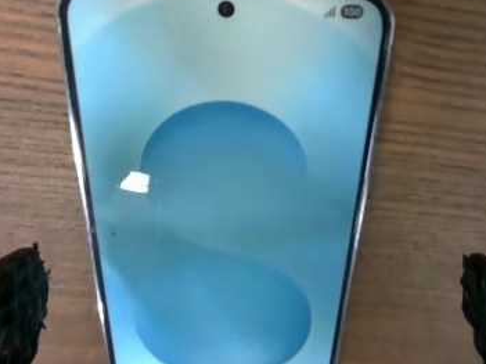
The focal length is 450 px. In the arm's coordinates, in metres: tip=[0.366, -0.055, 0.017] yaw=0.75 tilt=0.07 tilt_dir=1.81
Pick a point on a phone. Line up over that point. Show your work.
Phone: pixel (227, 72)
Where the gripper would land: (257, 214)
Offset right in the image ≈ -0.006 m
Offset up in the image ≈ 0.039 m
Image right, in the arm's axes = (cos(yaw), sin(yaw)) = (cos(0.75), sin(0.75)) = (0.732, 0.682)
Image up, in the arm's axes = (-sin(yaw), cos(yaw)) = (-0.682, 0.732)
Move = offset right * image right + offset up * image up = -0.006 * (0.732, 0.682) + 0.039 * (-0.682, 0.732) = (-0.031, 0.024) m
Target = tip + move = (0.366, -0.055) + (-0.031, 0.024) = (0.335, -0.031) m
Length of the move = sqrt((-0.031)^2 + 0.024^2) = 0.039 m
Lined up before moving (within 0.02 m)? 0.039 >= 0.02, so no
